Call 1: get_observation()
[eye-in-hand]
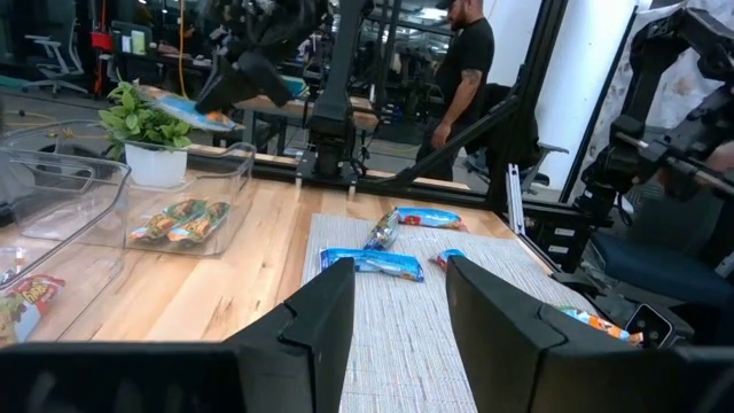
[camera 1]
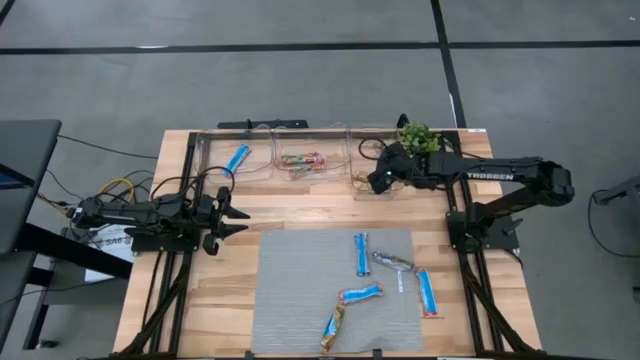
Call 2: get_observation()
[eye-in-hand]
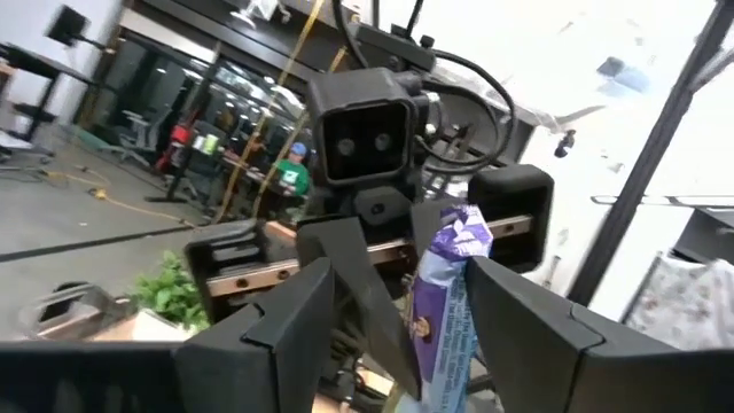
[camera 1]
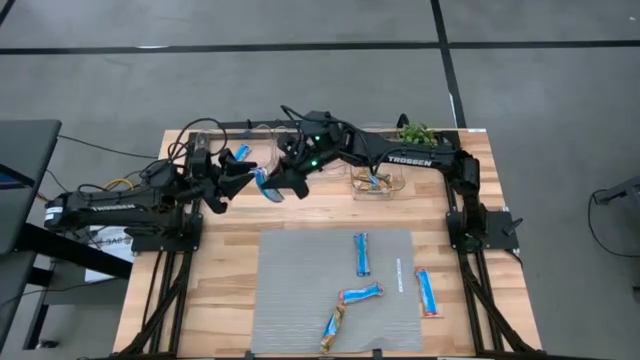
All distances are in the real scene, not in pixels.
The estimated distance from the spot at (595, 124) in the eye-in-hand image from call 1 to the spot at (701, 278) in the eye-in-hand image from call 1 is 1.73 m.
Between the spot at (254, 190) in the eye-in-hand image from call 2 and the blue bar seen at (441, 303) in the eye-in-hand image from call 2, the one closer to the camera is the blue bar seen at (441, 303) in the eye-in-hand image from call 2.
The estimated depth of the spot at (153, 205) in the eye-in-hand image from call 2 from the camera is 4.58 m.
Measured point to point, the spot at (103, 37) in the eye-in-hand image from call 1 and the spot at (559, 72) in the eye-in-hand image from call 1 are 5.12 m apart.
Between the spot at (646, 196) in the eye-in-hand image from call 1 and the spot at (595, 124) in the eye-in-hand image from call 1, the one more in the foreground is the spot at (646, 196) in the eye-in-hand image from call 1.
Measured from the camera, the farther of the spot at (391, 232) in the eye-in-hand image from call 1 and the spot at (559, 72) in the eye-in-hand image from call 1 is the spot at (559, 72) in the eye-in-hand image from call 1.
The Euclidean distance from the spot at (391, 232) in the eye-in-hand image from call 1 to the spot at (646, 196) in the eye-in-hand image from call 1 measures 2.10 m.
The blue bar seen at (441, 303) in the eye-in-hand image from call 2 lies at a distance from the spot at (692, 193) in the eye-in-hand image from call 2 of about 4.43 m.
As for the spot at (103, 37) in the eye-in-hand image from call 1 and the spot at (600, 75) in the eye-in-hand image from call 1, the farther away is the spot at (103, 37) in the eye-in-hand image from call 1.
